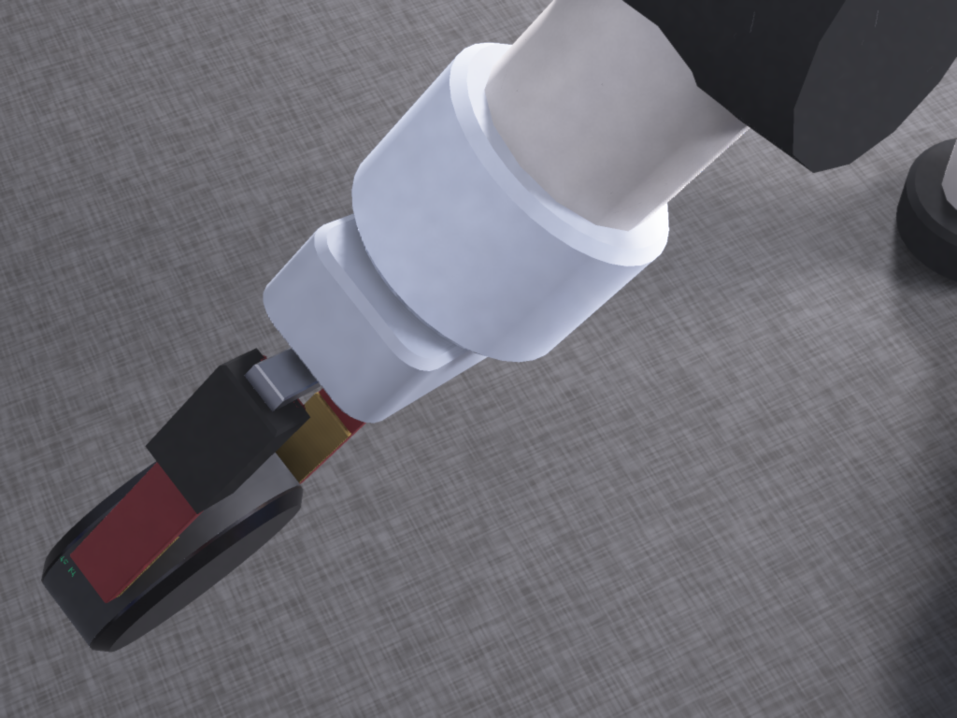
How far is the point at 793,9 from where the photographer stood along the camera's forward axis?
291 mm

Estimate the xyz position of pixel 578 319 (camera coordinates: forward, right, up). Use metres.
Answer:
(0.376, 0.025, 0.010)

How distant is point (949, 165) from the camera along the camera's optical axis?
0.832m

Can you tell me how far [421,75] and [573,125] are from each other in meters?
0.633

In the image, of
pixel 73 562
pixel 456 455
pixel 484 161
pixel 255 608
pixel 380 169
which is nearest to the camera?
pixel 484 161

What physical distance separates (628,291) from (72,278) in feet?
1.059

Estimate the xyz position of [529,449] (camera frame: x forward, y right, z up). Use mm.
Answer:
(783, 27, -48)

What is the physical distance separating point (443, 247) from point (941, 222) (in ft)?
1.792

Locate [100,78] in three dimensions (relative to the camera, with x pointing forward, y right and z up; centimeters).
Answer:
(95.7, -24.6, 18.2)

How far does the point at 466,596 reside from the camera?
73.2cm

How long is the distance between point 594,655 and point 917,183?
13.41 inches

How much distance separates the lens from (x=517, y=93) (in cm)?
34.7

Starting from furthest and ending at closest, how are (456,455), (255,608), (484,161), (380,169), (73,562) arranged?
1. (456,455)
2. (255,608)
3. (73,562)
4. (380,169)
5. (484,161)

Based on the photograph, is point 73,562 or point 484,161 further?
point 73,562

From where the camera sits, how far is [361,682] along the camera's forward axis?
0.706 meters

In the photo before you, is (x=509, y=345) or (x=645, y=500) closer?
(x=509, y=345)

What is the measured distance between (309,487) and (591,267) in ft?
1.447

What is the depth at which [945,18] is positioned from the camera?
1.059 feet

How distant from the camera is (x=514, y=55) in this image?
1.157 feet

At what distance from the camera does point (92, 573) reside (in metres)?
0.436

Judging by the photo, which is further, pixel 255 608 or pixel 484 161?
pixel 255 608

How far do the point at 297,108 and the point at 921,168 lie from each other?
385mm

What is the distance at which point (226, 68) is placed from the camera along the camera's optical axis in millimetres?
961
